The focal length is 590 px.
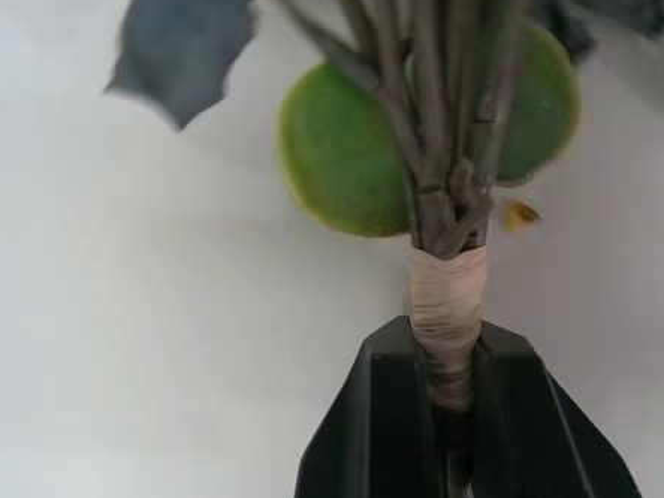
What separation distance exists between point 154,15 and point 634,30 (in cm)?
8.6

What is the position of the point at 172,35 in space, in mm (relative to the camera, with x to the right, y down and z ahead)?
(-26, -35, 101)

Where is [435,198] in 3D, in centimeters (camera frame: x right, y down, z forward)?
(1.4, -0.7, 8.1)

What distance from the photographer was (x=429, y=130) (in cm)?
8.1

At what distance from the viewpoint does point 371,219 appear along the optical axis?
0.086 m

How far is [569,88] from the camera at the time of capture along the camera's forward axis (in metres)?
0.085

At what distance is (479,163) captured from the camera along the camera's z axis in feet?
0.265

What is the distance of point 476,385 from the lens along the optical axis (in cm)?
8.1

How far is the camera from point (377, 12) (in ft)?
0.268

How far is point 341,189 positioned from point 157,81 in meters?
0.041

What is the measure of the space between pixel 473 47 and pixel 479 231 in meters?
0.025

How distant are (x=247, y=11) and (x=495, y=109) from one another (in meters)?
0.045

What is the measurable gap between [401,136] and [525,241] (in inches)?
1.58

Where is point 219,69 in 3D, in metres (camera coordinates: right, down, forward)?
(-0.019, -0.031, 0.106)

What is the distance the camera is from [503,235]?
109 millimetres

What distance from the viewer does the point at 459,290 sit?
0.269 ft

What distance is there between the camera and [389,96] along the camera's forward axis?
0.083 m
